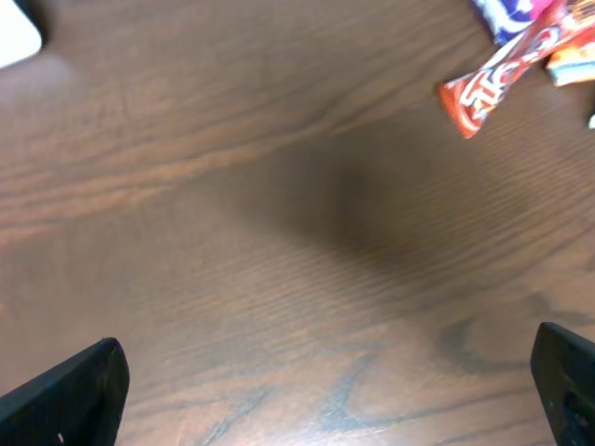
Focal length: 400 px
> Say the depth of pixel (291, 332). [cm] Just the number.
30.5
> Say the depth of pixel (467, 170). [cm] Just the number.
32.8
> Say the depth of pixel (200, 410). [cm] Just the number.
29.6
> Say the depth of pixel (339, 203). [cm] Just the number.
33.2
